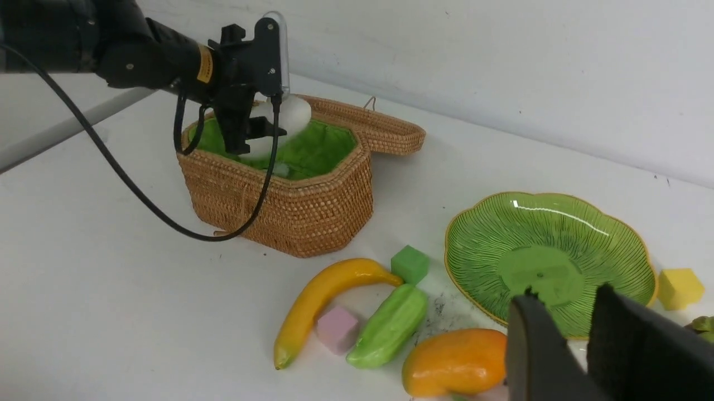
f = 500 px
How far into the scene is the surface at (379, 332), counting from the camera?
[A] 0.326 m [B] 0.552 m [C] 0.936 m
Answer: B
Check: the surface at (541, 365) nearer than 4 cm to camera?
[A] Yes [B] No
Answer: B
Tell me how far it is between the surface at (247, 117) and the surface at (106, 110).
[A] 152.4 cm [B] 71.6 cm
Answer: B
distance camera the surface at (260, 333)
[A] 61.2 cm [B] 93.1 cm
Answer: A
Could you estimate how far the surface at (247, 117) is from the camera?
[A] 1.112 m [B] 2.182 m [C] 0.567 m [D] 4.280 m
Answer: C
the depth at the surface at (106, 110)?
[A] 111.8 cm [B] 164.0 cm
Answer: A
